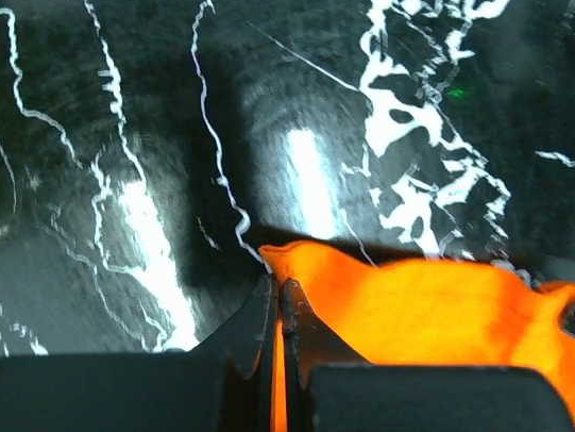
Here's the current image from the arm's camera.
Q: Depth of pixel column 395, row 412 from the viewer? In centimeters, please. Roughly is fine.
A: 3cm or so.
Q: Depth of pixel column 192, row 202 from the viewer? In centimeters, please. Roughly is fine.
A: 14cm or so.
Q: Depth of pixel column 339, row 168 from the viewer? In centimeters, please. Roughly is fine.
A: 15cm or so.
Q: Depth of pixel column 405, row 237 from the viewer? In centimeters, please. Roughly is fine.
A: 16cm or so.
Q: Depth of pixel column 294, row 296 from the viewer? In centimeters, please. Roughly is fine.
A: 12cm or so.
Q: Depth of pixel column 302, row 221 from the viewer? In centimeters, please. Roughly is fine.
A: 15cm or so.
